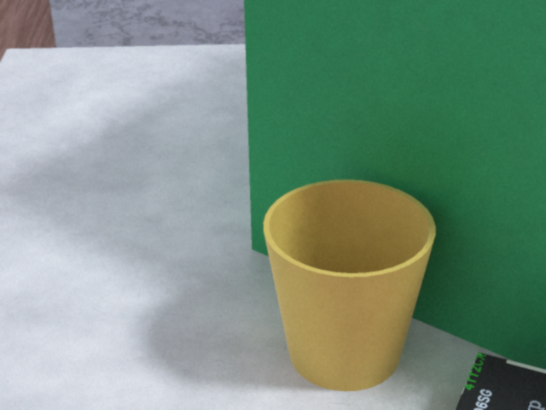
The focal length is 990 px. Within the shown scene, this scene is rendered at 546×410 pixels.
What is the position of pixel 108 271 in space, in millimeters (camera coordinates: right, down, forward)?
(-107, 43, 639)

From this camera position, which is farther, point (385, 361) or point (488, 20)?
point (385, 361)

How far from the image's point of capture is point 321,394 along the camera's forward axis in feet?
1.779

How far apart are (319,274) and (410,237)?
0.081 m

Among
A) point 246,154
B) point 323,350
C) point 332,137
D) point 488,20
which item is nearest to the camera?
point 488,20

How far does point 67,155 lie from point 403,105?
33.1 centimetres

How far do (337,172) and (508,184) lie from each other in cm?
10.9

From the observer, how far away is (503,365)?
0.517 m

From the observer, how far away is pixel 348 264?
0.578 metres

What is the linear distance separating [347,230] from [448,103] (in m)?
0.101

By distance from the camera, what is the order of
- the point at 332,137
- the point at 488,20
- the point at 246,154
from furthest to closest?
the point at 246,154
the point at 332,137
the point at 488,20

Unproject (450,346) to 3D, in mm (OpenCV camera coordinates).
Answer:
(104, 82, 574)

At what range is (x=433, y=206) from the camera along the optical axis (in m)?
0.546

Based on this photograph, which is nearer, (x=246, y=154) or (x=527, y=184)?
(x=527, y=184)

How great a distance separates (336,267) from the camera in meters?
0.579

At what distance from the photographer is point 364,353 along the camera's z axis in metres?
0.523

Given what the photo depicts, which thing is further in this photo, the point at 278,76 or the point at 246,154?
the point at 246,154

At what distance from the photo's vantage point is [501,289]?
0.544m

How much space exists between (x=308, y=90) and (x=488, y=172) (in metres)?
0.115

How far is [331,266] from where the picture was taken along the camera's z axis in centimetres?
57.8

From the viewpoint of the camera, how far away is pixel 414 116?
526 mm

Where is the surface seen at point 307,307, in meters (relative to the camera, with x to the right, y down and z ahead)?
(0.018, 0.053, 0.508)

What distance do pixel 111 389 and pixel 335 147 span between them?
18.7 centimetres
